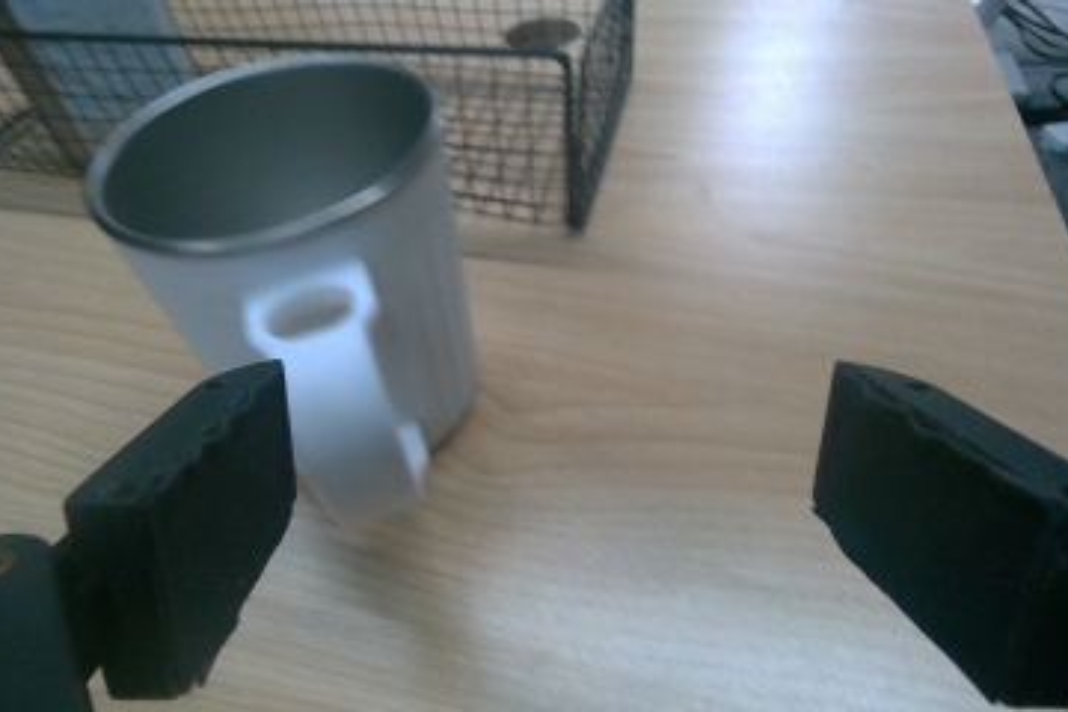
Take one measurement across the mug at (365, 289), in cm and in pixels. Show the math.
True span ≈ 12.5 cm
Opposite edges: (205, 78), (462, 416)
Span in the image = sqrt((462 - 205)^2 + (416 - 78)^2) = 425 px
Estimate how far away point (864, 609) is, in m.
0.169
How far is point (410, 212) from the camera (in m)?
0.147
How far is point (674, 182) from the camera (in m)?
0.296
